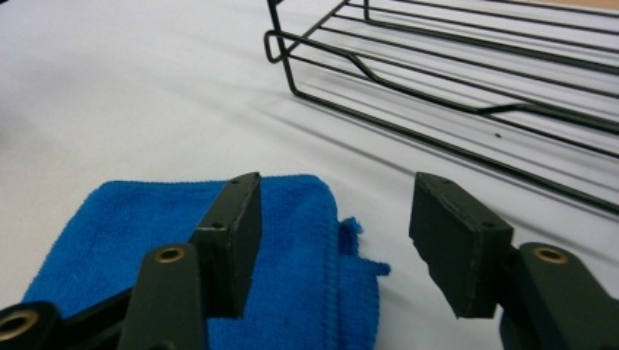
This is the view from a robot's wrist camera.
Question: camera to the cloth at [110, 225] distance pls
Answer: 165 mm

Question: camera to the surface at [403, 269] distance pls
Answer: 143 mm

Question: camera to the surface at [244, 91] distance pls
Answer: 241 mm

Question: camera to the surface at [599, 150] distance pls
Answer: 163 mm

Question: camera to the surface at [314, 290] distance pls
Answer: 123 mm

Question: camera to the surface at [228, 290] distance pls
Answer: 69 mm

